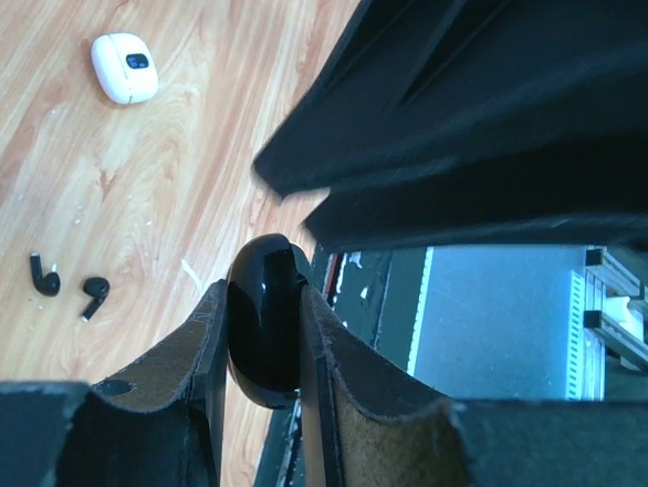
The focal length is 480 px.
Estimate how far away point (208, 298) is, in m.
0.136
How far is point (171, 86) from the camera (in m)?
0.408
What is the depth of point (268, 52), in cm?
47.5
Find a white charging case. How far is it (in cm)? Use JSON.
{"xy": [123, 62], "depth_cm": 36.1}
